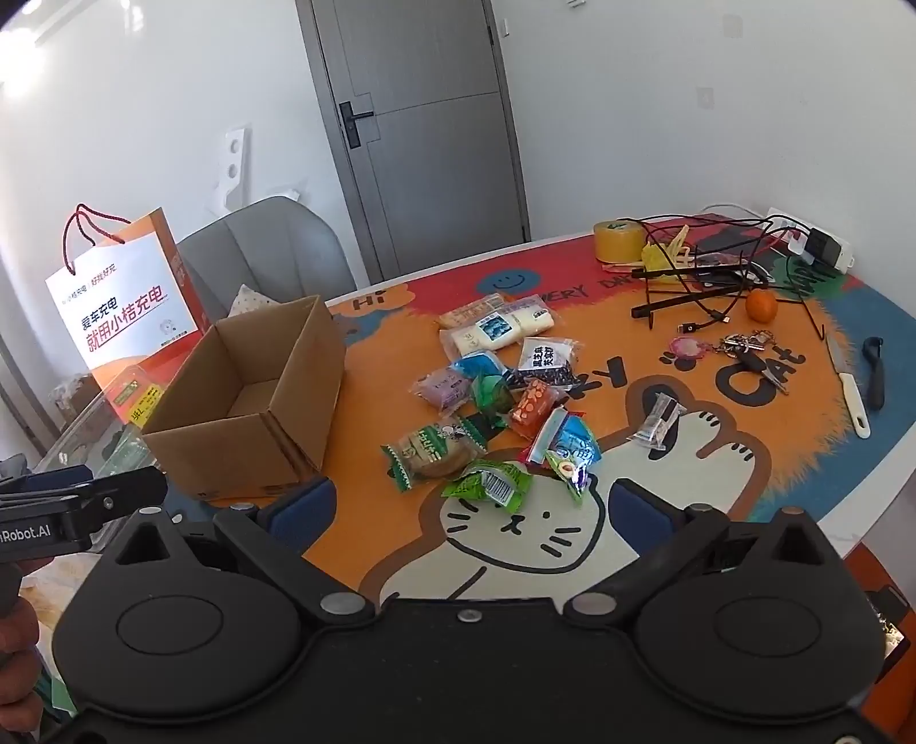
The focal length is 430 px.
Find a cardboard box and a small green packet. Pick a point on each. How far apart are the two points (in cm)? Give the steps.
Cardboard box: at (227, 440), depth ≈ 30.1 cm
Small green packet: at (501, 481), depth ≈ 30.0 cm
Offset in the image plane ≈ 21.7 cm
Depth offset = 30.1 − 30.0 = 0.1 cm
Distance = √(offset in the image plane² + depth offset²) = √(21.7² + 0.1²) = 21.7 cm
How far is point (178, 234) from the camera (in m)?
1.63
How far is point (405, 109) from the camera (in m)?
1.66
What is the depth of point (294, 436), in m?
0.32
